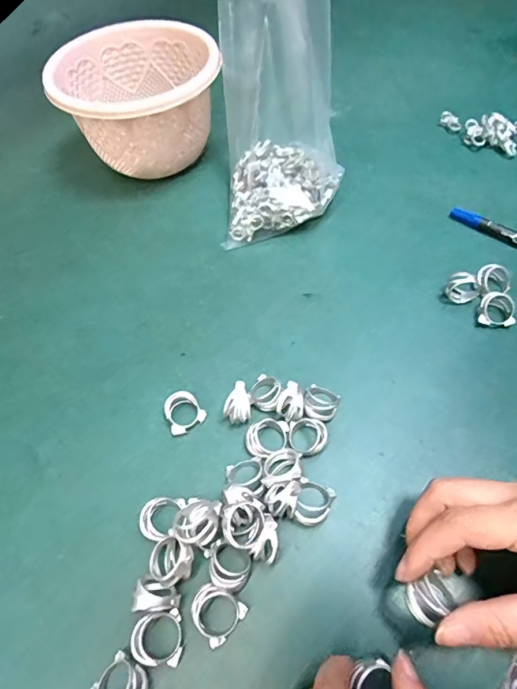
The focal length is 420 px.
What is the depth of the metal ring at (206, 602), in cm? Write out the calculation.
Edge pixels: (244, 603), (209, 647)
Actual span ≈ 2.8 cm
Apparent span = √((244 − 209)² + (647 − 603)²) = 56 px
Depth = focal length × actual span / apparent span = 420 × 2.8 / 56 = 21.0 cm
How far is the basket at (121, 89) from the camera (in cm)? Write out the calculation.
Edge pixels: (42, 71), (219, 71)
Actual span ≈ 16.7 cm
Apparent span = 219 − 42 = 177 px
Depth = focal length × actual span / apparent span = 420 × 16.7 / 177 = 39.6 cm
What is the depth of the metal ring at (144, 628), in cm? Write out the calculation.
Edge pixels: (156, 611), (156, 667)
Actual span ≈ 2.8 cm
Apparent span = 667 − 611 = 56 px
Depth = focal length × actual span / apparent span = 420 × 2.8 / 56 = 21.0 cm
